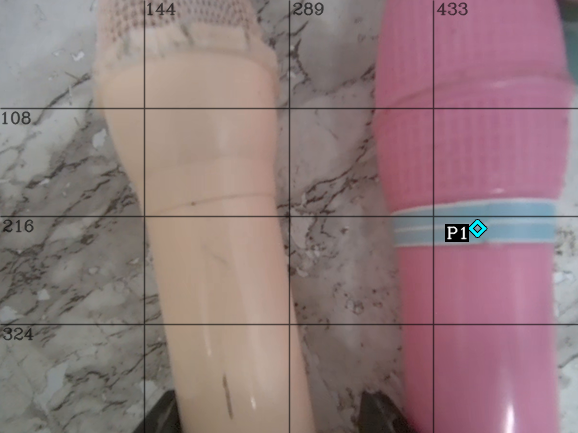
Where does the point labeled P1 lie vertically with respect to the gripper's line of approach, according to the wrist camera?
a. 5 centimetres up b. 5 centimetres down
a.
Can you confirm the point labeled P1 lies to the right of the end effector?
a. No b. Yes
b.
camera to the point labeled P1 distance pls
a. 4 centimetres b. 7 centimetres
b.
